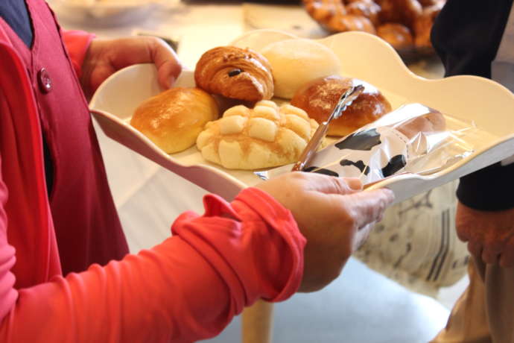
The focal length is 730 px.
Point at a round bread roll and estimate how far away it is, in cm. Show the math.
Location: (256, 136)
Opposite edges: (197, 145), (317, 126)
Size in pixels = √((317 − 197)² + (145 − 126)²) = 121 px
Actual size ≈ 11.1 cm
Distance = focal length × actual size / size in pixels = 730 × 11.1 / 121 = 67.0 cm
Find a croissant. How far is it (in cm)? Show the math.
Location: (235, 74)
Opposite edges: (196, 65), (273, 82)
Size in pixels = √((273 − 196)² + (82 − 65)²) = 79 px
Actual size ≈ 7.7 cm
Distance = focal length × actual size / size in pixels = 730 × 7.7 / 79 = 71.2 cm
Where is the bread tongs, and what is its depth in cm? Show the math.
Location: (325, 126)
Opposite edges: (293, 171), (360, 84)
Size in pixels = √((360 − 293)² + (171 − 84)²) = 110 px
Actual size ≈ 9.6 cm
Distance = focal length × actual size / size in pixels = 730 × 9.6 / 110 = 63.7 cm
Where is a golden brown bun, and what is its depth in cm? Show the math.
Location: (329, 97)
Opposite edges: (293, 96), (389, 110)
Size in pixels = √((389 − 293)² + (110 − 96)²) = 97 px
Actual size ≈ 9.5 cm
Distance = focal length × actual size / size in pixels = 730 × 9.5 / 97 = 71.5 cm
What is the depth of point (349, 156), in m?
0.62
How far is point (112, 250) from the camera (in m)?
0.71
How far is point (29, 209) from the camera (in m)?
0.51
